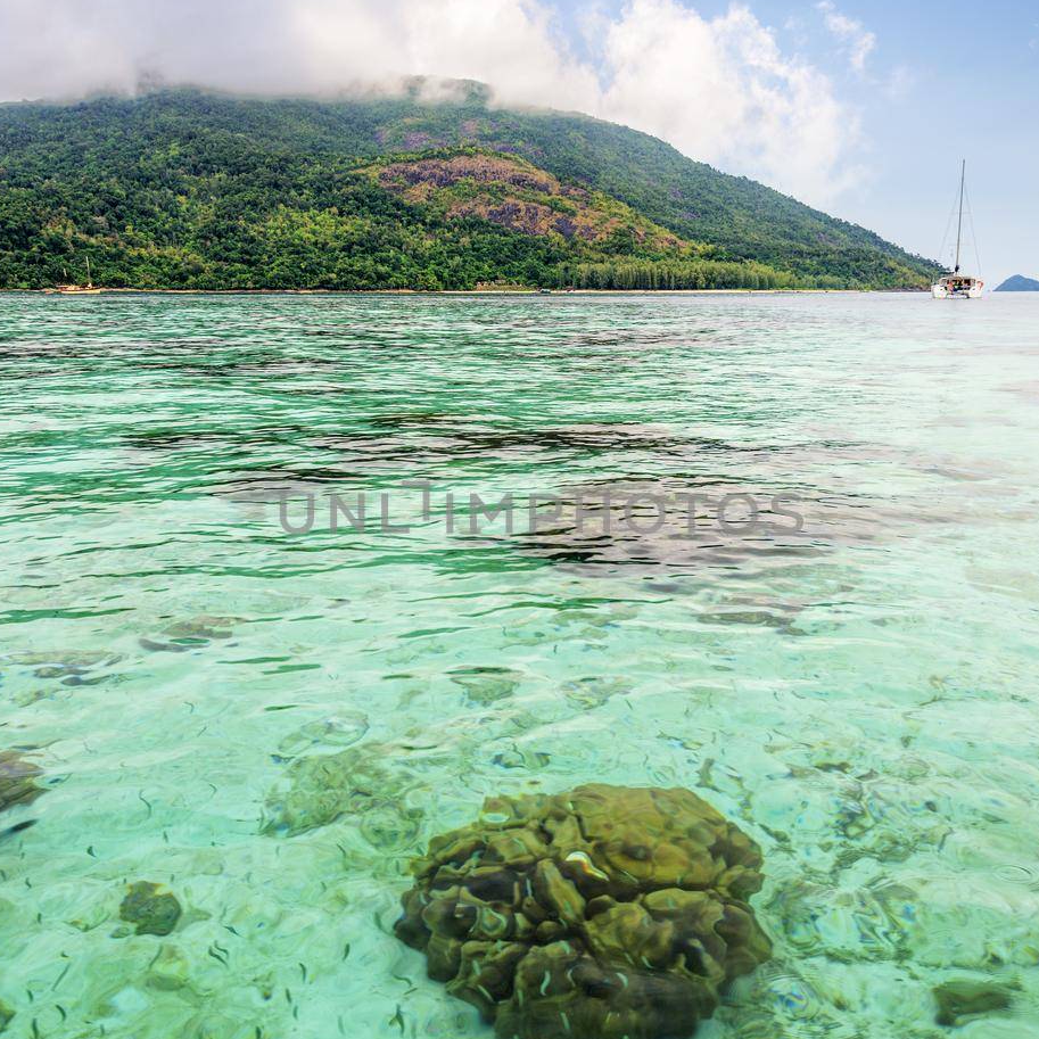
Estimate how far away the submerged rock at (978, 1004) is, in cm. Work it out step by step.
Opposite edges: (935, 1005), (1014, 998)
Real span ≈ 36.3 cm
Span in the image = √((1014 - 935)² + (1005 - 998)²) = 79 px
Focal length ≈ 800 px
Distance = focal length × real span / span in the image = 800 × 36.3 / 79 = 367.6 cm
